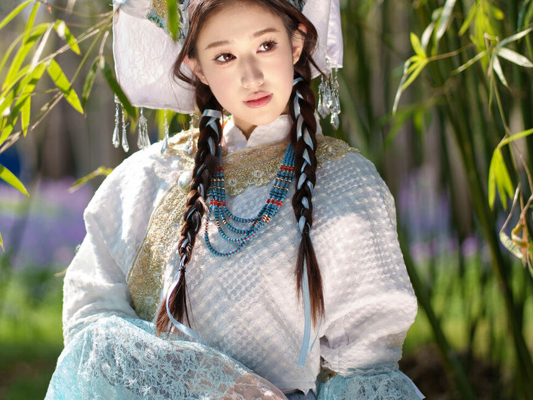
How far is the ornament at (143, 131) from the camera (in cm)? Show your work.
Opposite edges: (138, 109), (144, 148)
Actual size ~ 5.7 cm
Size in the image = sqrt((144 - 138)**2 + (148 - 109)**2) = 39 px
Focal length ~ 1360 px
Depth = focal length * actual size / size in the image = 1360 * 5.7 / 39 = 198.8 cm
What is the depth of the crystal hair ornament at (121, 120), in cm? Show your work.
Opposite edges: (116, 95), (122, 148)
Actual size ~ 7.6 cm
Size in the image = sqrt((122 - 116)**2 + (148 - 95)**2) = 53 px
Depth = focal length * actual size / size in the image = 1360 * 7.6 / 53 = 195.0 cm
